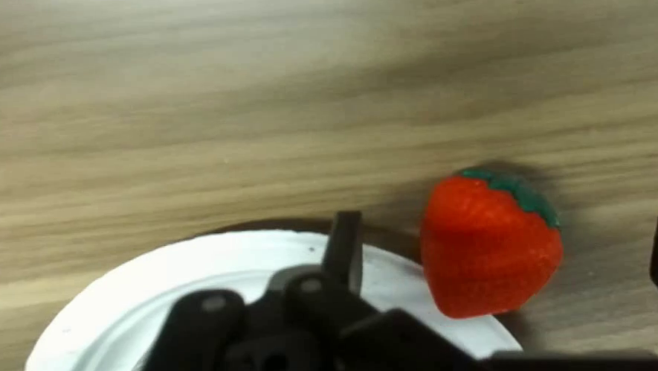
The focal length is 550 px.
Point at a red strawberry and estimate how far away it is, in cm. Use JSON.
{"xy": [491, 244], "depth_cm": 16.2}
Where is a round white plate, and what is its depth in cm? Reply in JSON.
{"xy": [98, 336], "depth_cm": 20.2}
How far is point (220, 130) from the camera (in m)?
0.197
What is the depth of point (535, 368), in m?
0.093
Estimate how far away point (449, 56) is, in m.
0.186
